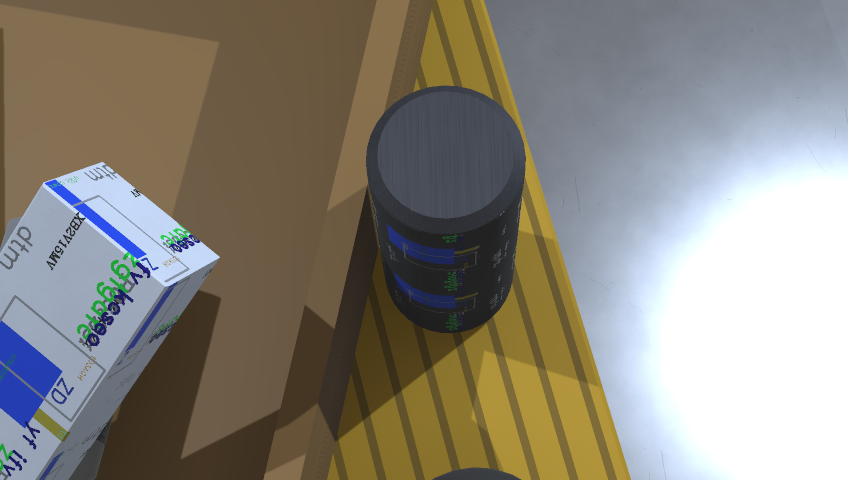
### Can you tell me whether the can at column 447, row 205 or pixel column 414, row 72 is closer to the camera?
the can at column 447, row 205

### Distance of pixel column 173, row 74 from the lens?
62.7 cm

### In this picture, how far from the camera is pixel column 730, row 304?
133.6 cm

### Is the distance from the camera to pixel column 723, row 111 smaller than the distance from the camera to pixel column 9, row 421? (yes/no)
no

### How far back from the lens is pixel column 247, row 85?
62.5 cm

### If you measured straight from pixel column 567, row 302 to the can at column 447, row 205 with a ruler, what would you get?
14.3 cm

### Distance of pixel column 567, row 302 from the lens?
59.3 cm

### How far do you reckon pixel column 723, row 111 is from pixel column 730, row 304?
19.6 cm

